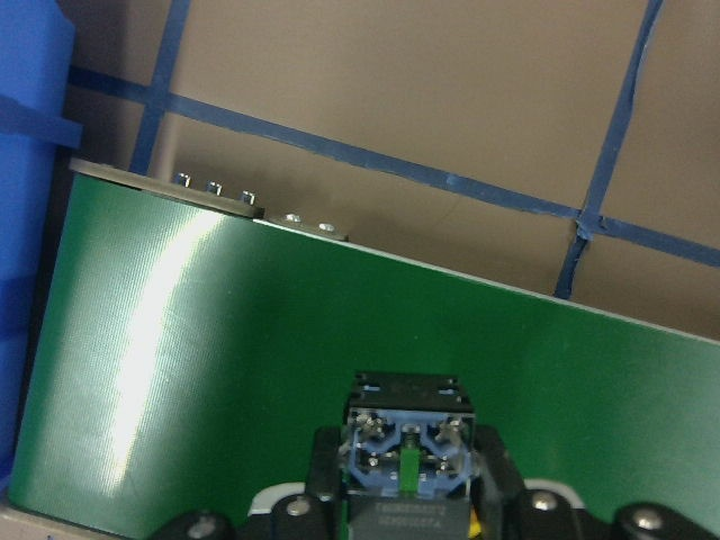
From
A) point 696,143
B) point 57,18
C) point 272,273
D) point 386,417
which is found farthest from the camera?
point 696,143

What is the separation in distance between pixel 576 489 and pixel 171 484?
0.172m

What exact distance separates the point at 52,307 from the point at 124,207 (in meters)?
0.054

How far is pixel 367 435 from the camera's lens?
0.456 ft

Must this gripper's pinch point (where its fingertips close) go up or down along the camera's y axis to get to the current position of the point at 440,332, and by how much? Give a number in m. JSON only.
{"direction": "up", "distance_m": 0.032}

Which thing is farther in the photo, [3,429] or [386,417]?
[3,429]

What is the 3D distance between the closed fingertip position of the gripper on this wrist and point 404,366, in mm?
59

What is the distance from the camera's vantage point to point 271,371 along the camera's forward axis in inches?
8.53

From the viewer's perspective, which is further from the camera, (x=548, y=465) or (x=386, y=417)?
(x=548, y=465)

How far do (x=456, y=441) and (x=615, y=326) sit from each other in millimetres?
111

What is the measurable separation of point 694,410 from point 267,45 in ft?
0.862

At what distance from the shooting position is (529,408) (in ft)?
0.713

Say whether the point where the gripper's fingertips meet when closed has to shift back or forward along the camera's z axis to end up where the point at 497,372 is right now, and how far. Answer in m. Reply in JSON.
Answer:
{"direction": "forward", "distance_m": 0.055}

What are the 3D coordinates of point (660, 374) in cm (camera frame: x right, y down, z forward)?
(12.3, 4.4, 21.6)

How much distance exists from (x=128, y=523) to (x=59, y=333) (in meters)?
0.086

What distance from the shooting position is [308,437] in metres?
0.219

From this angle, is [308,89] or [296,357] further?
[308,89]

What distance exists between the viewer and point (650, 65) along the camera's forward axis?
269 millimetres

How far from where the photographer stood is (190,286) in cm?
21.3

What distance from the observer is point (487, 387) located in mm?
216

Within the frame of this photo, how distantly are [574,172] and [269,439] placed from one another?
0.202m

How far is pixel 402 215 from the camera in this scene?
27.7 centimetres

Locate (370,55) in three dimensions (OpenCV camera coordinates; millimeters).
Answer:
(3, -111, 270)

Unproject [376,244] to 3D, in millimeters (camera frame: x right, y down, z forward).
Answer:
(6, -13, 279)

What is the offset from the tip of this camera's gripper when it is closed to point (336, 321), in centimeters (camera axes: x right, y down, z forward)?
(-2.3, -3.7, 5.4)

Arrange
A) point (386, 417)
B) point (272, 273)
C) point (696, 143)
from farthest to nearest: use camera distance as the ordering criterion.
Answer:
point (696, 143) → point (272, 273) → point (386, 417)

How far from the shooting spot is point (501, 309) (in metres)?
0.213
